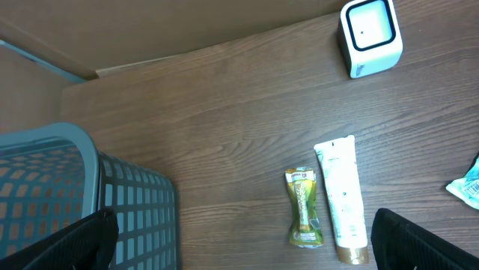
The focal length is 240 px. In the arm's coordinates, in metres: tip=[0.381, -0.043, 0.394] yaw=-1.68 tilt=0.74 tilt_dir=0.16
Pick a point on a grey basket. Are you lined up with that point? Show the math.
Grey basket: at (89, 165)
Going straight down, the gripper lands at: (287, 204)
Error right in the picture ≈ -0.202 m
Error up in the picture ≈ 0.042 m
Picture right, in the arm's axes = (cos(yaw), sin(yaw)) = (cos(-1.68), sin(-1.68)) = (-0.109, -0.994)
Picture up, in the arm's axes = (-sin(yaw), cos(yaw)) = (0.994, -0.109)
Move = error right × picture right + error up × picture up = -0.202 × (-0.109, -0.994) + 0.042 × (0.994, -0.109) = (0.064, 0.196) m
Target = tip + move = (0.381, -0.043) + (0.064, 0.196) = (0.445, 0.153) m
Distance to move = √(0.064² + 0.196²) = 0.206 m
Lined up (within 0.02 m)? 0.206 ≥ 0.02, so no
